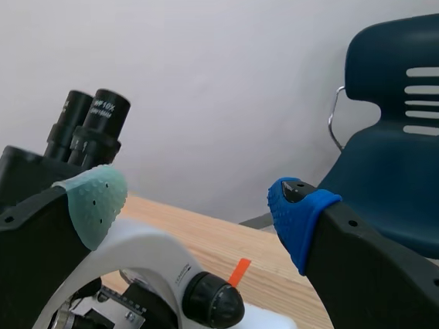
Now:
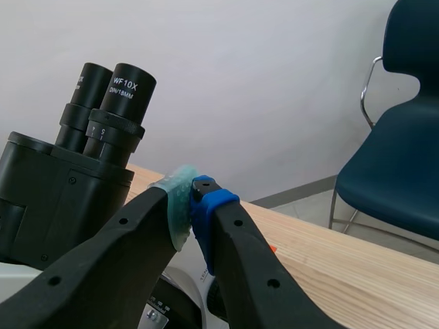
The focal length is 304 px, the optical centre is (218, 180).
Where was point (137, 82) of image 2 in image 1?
[115, 104]
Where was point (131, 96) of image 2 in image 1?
[109, 115]
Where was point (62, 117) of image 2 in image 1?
[50, 135]
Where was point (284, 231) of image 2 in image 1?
[258, 245]
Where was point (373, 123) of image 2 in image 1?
[342, 147]
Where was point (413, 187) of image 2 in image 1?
[380, 203]
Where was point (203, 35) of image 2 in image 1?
[180, 68]
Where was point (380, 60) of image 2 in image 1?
[343, 89]
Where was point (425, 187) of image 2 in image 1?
[391, 203]
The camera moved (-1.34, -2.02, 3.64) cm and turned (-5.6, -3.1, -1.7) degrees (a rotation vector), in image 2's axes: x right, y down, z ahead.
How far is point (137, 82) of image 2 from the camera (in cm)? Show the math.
Same point in image 1: (115, 104)
Lens distortion: small
Without the rotation = (115, 104) rotated by (5.6, 3.1, 1.7) degrees = (133, 70)
Disparity in y = 70 − 82 = -12 px
Pixels from centre = 70 − 180 = -110 px
Depth = (focal length × move down − pixels from centre × move ahead) ÷ disparity = (304 × (-2.02) − (-110) × 3.64) ÷ (-12) = (-614.08 − (-400.4)) ÷ (-12) = -213.68 ÷ (-12) = 17.8 cm
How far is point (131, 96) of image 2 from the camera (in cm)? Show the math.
Same point in image 1: (109, 115)
Lens distortion: small
Without the rotation = (109, 115) rotated by (5.6, 3.1, 1.7) degrees = (127, 82)
Disparity in y = 82 − 96 = -14 px
Pixels from centre = 82 − 180 = -98 px
Depth = (focal length × move down − pixels from centre × move ahead) ÷ disparity = (304 × (-2.02) − (-98) × 3.64) ÷ (-14) = (-614.08 − (-356.72)) ÷ (-14) = -257.36 ÷ (-14) = 18.4 cm
